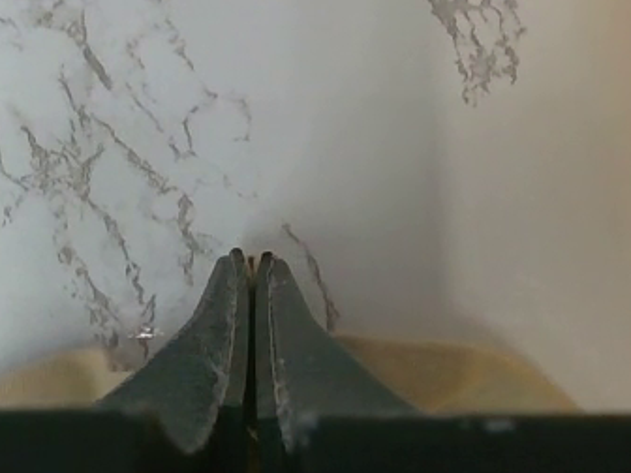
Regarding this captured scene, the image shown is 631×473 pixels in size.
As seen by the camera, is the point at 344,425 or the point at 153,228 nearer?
the point at 344,425

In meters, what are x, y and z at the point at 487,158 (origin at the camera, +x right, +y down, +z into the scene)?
(0.034, -0.016, 0.150)

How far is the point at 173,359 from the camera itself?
95 mm

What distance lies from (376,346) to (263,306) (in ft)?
0.138

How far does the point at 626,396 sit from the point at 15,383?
12.6 centimetres

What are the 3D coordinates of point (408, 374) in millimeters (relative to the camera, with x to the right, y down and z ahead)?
(18, 27, 151)

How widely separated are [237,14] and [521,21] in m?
0.059

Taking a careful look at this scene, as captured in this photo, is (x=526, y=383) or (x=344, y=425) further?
(x=526, y=383)

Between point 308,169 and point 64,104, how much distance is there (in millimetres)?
57

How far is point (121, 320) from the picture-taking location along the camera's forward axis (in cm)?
15.8

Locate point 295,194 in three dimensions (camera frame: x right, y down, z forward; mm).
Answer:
(-4, -9, 154)

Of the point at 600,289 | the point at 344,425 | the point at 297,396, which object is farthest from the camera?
the point at 600,289

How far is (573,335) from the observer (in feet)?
0.488

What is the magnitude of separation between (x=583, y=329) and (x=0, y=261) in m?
0.124

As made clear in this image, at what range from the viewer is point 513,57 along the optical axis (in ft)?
0.487

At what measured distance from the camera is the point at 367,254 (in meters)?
0.152

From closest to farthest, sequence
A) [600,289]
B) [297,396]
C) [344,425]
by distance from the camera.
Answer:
[344,425] < [297,396] < [600,289]

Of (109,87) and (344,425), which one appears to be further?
(109,87)

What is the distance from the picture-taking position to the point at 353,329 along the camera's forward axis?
153mm

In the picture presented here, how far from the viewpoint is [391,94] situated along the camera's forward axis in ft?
0.496

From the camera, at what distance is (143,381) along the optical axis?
8.7 cm

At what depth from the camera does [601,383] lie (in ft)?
0.487
